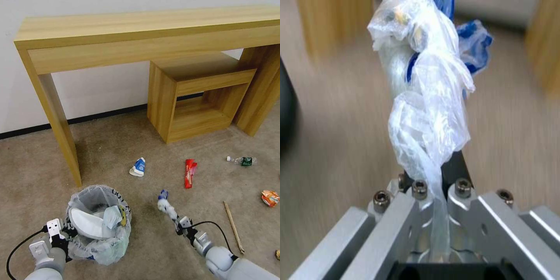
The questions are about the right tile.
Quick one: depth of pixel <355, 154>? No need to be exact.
18 cm

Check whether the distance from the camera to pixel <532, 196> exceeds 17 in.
No

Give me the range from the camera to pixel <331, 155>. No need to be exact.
18 cm

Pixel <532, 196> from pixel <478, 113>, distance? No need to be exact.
10 cm

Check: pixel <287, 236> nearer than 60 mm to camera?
No

